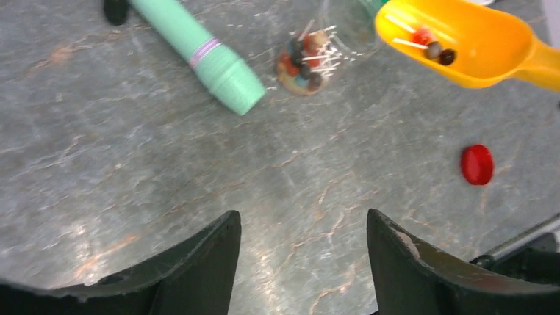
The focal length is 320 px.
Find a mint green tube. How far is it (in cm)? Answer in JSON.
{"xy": [231, 81], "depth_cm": 29.0}
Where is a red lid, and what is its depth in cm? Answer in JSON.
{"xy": [477, 161], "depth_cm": 49.2}
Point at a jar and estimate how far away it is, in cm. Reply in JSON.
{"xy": [334, 40], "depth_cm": 26.1}
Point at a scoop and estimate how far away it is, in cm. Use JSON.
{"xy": [494, 43], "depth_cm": 25.4}
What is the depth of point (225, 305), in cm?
12.0
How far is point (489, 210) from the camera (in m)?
0.51
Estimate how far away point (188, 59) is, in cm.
29.0
